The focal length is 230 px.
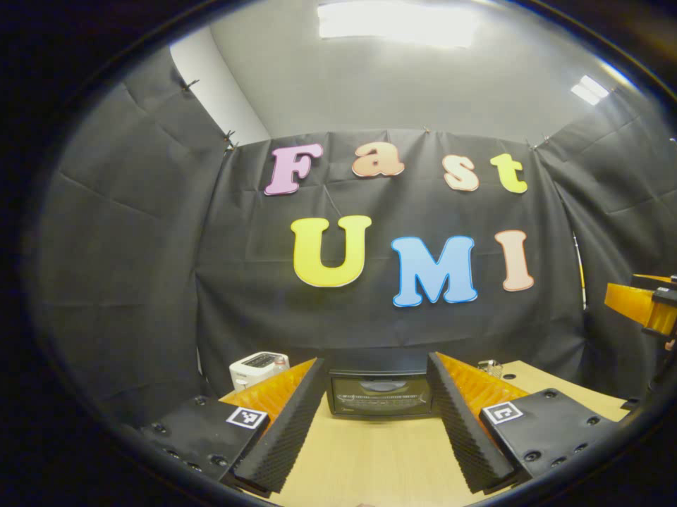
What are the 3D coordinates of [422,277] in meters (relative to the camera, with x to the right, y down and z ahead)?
(0.344, 0.114, 0.875)

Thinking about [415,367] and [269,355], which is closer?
[415,367]

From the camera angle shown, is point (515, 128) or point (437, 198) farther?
point (515, 128)

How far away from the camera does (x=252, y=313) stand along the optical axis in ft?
3.050

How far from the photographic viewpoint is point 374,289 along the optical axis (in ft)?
2.943

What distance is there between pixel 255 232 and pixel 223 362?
76.1 centimetres

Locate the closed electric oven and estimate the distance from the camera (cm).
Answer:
[380, 393], 49.4 cm

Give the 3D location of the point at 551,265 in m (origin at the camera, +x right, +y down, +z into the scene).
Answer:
(1.036, 0.063, 0.741)

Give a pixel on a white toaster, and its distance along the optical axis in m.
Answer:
(258, 367), 0.610 m

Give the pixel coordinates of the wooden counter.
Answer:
(376, 458)

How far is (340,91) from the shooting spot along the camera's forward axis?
1908 mm

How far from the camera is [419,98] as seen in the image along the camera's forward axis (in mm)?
1806

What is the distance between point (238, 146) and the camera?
50.40 inches

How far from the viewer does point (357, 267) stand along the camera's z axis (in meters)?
0.920

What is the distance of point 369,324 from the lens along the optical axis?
861 millimetres

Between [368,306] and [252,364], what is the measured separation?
0.514m

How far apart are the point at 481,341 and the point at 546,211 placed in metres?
0.875

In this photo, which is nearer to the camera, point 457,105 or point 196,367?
point 196,367

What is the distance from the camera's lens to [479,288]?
81.6 cm

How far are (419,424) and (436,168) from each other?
124.9 centimetres
